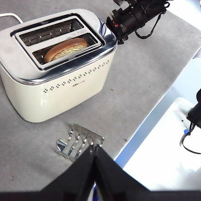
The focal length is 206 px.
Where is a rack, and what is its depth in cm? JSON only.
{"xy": [79, 143], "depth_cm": 51.2}
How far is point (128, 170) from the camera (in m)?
0.507
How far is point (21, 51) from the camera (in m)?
0.385
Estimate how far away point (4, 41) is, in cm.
39.1
